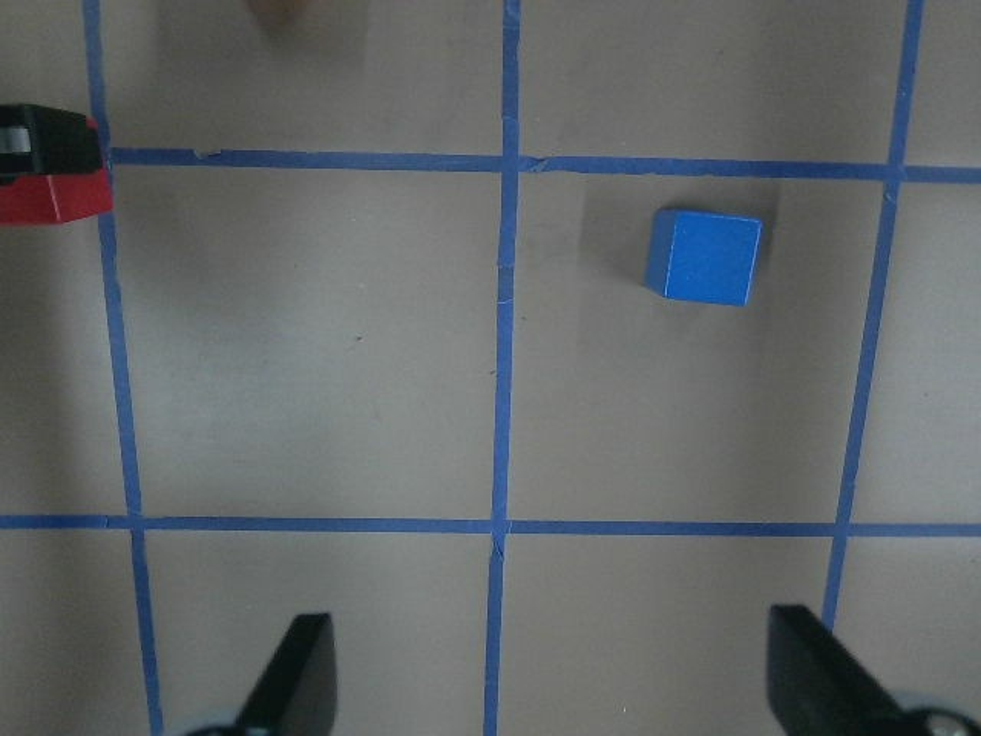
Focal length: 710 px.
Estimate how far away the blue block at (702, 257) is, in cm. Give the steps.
Physical span ≈ 6.1 cm
Edge pixels: (650, 251), (755, 263)
Span in the image = √((755 - 650)² + (263 - 251)²) = 106 px
Depth = focal length · physical span / span in the image = 710 · 6.1 / 106 = 40.9 cm
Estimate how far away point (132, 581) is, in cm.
49.5
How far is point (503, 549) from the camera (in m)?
0.495
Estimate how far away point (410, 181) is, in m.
0.437
